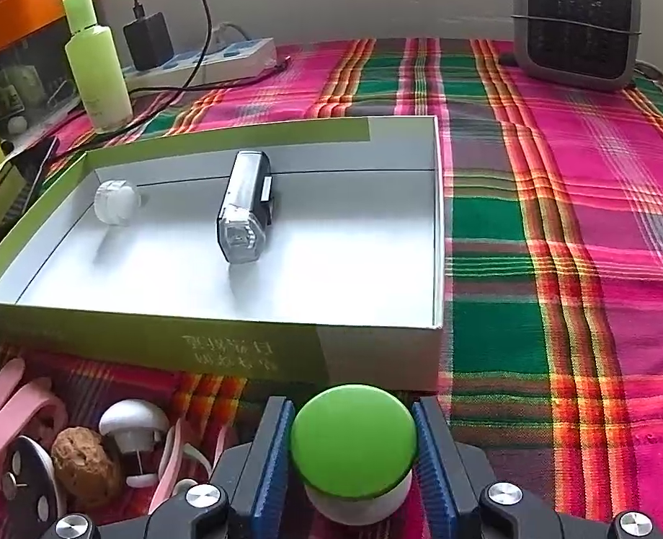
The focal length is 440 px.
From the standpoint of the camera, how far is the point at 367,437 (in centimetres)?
10.8

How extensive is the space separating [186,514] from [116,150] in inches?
10.64

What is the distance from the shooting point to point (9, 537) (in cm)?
12.0

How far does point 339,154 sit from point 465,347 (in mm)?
140

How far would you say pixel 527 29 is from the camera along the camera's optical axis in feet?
1.072

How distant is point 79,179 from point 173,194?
77 millimetres

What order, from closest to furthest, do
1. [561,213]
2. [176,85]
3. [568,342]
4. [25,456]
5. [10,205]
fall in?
[25,456] → [568,342] → [561,213] → [10,205] → [176,85]

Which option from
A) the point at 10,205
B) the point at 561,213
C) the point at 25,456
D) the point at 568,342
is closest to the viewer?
the point at 25,456

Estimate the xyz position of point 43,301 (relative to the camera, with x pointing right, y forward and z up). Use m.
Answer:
(-0.167, 0.218, -0.015)

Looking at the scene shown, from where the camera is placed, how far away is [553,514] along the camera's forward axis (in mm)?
66

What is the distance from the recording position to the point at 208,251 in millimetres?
225

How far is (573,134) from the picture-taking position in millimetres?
274

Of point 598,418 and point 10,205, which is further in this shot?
point 10,205

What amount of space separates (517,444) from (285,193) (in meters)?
0.181

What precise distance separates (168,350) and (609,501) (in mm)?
166

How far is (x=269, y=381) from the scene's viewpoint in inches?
6.34

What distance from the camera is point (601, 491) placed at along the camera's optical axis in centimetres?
11.0

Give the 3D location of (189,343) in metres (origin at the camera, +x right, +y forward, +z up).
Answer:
(-0.052, 0.153, -0.026)

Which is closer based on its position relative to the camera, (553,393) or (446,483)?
(446,483)

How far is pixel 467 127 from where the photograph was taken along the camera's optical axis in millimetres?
287

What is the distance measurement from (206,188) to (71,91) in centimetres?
51.8

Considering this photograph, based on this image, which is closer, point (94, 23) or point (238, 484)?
point (238, 484)

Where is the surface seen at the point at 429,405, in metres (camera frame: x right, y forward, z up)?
(0.026, 0.111, -0.036)
